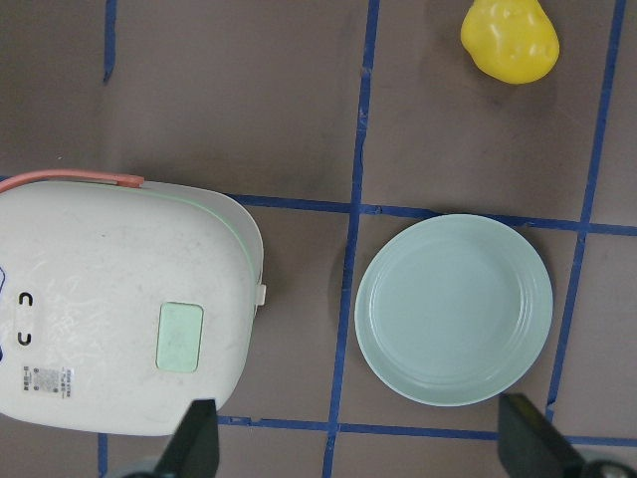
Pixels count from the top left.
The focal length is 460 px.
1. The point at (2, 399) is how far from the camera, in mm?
287 mm
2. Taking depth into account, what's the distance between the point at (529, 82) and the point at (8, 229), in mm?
432 mm
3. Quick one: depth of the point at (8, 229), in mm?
272 mm
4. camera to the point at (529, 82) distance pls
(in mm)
427 mm
